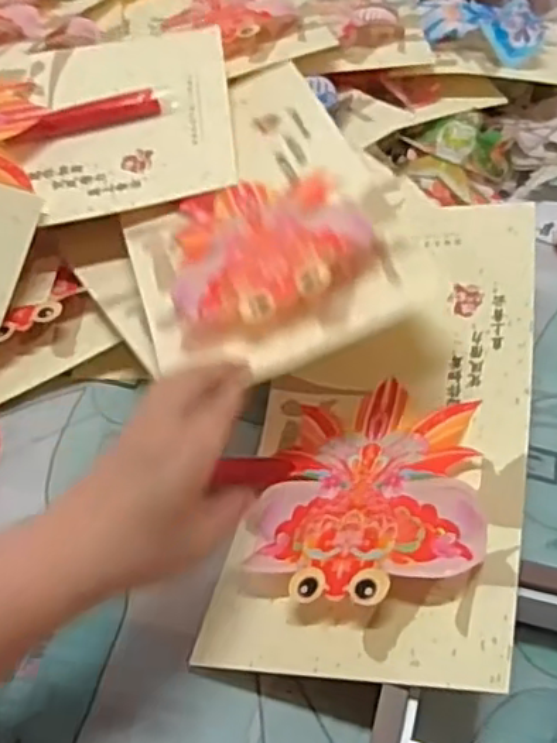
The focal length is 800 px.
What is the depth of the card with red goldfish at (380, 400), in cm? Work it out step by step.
Edges: (426, 209), (389, 685)
Real span ≈ 29.2 cm
Span in the image = √((426 - 389)² + (685 - 209)²) = 477 px
Depth = focal length · real span / span in the image = 800 · 29.2 / 477 = 49.0 cm
